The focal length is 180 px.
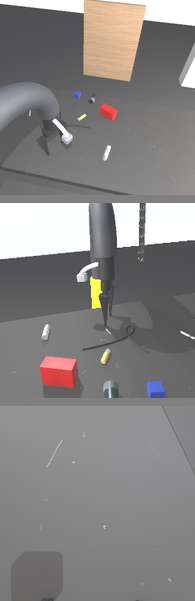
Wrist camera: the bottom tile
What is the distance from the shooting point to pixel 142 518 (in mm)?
140

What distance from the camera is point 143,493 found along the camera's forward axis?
0.139 m

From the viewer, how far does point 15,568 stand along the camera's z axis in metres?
0.142

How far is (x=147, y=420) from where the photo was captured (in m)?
0.137

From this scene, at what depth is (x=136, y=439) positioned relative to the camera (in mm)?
138

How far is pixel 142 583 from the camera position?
0.463 ft
